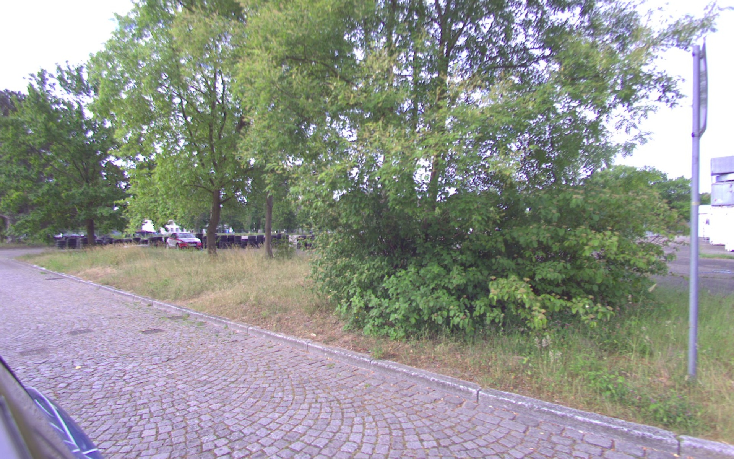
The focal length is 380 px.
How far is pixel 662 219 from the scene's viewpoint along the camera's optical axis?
17.4 ft

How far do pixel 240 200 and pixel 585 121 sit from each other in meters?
14.1

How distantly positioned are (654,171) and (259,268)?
9.96m

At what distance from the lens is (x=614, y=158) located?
514cm

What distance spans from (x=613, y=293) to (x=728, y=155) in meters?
33.9

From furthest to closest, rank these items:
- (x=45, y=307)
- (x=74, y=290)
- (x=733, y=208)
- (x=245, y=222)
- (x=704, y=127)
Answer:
1. (x=733, y=208)
2. (x=245, y=222)
3. (x=74, y=290)
4. (x=45, y=307)
5. (x=704, y=127)

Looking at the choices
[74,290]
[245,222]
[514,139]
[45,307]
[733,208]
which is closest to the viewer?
[514,139]

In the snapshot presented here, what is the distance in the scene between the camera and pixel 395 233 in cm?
599

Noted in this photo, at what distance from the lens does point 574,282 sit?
16.3 ft

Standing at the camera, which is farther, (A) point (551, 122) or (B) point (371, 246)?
(B) point (371, 246)

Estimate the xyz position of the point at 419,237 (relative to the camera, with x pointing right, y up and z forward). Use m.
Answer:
(0.90, -0.14, 5.86)

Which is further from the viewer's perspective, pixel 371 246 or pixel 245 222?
pixel 245 222

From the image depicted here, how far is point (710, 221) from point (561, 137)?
236 cm

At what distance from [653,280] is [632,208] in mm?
948

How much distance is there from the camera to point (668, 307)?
200 inches

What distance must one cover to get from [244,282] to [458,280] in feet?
20.7

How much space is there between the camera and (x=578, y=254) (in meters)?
5.56

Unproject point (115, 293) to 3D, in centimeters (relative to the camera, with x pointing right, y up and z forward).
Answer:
(-640, -166, 992)

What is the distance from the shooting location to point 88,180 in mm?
24010

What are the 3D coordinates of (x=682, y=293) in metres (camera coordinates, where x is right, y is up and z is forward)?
(5.12, -1.01, 6.08)

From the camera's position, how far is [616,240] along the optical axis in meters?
4.24

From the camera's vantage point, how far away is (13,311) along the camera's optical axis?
786cm

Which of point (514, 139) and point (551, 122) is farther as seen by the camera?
point (551, 122)
